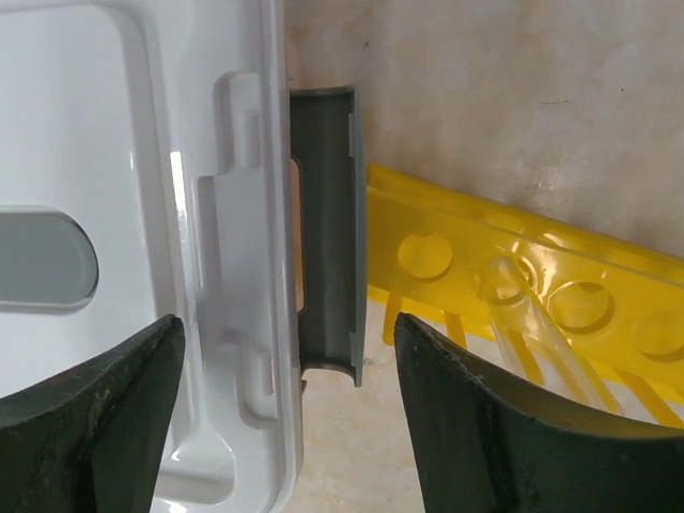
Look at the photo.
1. The grey latch seen at x=325, y=120 — depth?
Approximately 0.15 m
2. whats the distance to the lid seen at x=45, y=111 from the gripper fingers
Approximately 0.10 m
3. State the lateral offset of the grey latch seen at x=325, y=120 with respect to the gripper tips.
Right by 0.01 m
